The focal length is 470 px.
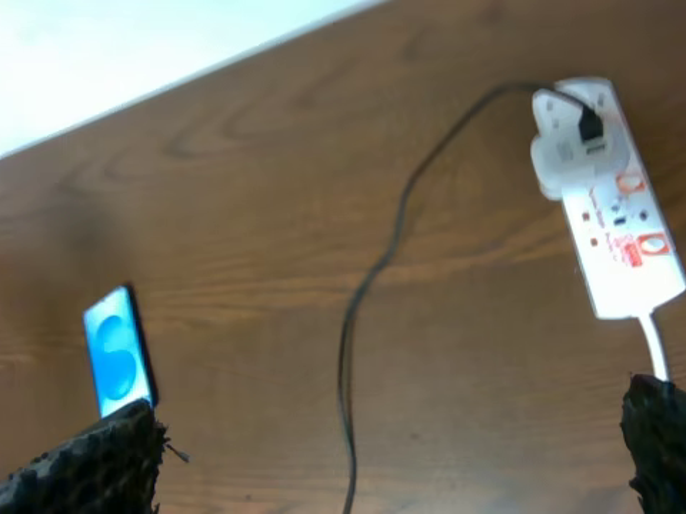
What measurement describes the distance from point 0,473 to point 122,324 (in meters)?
0.237

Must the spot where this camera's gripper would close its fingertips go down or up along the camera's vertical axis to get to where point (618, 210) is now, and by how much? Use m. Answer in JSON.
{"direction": "up", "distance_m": 0.071}

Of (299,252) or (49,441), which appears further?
(49,441)

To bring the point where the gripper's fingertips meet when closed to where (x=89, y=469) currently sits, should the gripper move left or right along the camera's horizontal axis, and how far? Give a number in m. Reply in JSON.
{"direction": "left", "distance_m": 0.047}

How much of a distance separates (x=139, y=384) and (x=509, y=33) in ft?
1.784

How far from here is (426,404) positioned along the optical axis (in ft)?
1.290

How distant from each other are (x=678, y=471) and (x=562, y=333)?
12.22 inches

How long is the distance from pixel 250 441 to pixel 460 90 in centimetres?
40.7

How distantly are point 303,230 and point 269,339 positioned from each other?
118 mm

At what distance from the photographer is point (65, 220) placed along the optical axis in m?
0.672

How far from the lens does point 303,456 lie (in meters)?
0.427

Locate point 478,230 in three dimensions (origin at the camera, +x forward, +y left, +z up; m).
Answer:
(0.417, -0.124, 0.024)

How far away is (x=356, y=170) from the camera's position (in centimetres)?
49.1

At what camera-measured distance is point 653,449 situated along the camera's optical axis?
0.268 ft

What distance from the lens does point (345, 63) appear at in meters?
0.540

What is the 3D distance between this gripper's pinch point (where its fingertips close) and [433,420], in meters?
0.318

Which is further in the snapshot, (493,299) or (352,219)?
(352,219)

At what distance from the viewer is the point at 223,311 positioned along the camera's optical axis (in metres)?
0.511

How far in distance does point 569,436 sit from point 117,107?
2.312 feet

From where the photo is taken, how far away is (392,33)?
1.719 feet

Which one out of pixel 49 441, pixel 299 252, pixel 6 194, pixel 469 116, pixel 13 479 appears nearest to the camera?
pixel 13 479

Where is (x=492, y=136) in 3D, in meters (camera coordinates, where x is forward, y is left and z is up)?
(0.437, -0.144, 0.116)

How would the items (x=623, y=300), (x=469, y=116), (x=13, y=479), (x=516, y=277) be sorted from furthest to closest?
(x=469, y=116) → (x=516, y=277) → (x=623, y=300) → (x=13, y=479)

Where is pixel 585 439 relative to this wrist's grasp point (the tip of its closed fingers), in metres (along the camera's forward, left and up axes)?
(0.242, -0.176, -0.103)

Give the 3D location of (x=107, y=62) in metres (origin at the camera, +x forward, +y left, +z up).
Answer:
(0.611, 0.300, 0.250)

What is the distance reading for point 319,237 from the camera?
48.7 centimetres

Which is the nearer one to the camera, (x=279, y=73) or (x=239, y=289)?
(x=239, y=289)
